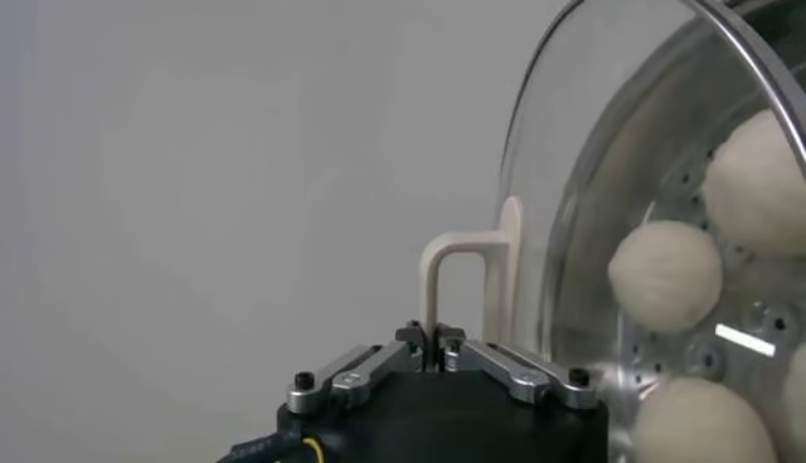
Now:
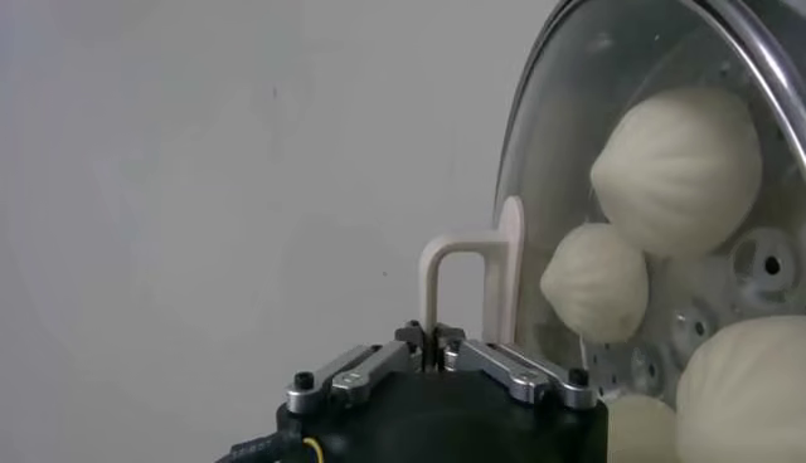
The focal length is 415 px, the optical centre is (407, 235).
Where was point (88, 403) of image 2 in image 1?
[91, 333]
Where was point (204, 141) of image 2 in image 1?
[267, 90]
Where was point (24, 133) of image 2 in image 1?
[85, 47]
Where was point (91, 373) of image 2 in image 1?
[100, 303]
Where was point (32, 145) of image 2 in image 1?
[90, 60]
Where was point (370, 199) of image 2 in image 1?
[419, 179]
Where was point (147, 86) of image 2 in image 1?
[222, 24]
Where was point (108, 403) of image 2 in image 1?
[112, 336]
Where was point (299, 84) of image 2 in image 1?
[373, 54]
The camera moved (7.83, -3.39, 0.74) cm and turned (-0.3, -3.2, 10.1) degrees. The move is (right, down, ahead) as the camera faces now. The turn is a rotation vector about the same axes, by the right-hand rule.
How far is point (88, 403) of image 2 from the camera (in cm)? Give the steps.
In image 1: (91, 333)
Lens distortion: small
Corrected for the turn = (91, 333) rotated by (0.3, 3.2, -10.1) degrees = (147, 377)
Disparity in x = 147 - 88 = 59 px
Pixels from centre = 147 - 407 = -260 px
Depth = (focal length * move right - pixels from centre * move ahead) / disparity = (415 * 7.83 - (-260) * 0.74) / 59 = (3249.45 - (-192.4)) / 59 = 3441.85 / 59 = 58.3 cm
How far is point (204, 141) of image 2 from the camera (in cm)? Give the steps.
In image 1: (267, 90)
Lens distortion: small
Corrected for the turn = (267, 90) rotated by (0.3, 3.2, -10.1) degrees = (269, 115)
Disparity in x = 269 - 204 = 65 px
Pixels from centre = 269 - 407 = -138 px
Depth = (focal length * move right - pixels from centre * move ahead) / disparity = (415 * 7.83 - (-138) * 0.74) / 65 = (3249.45 - (-102.12)) / 65 = 3351.57 / 65 = 51.6 cm
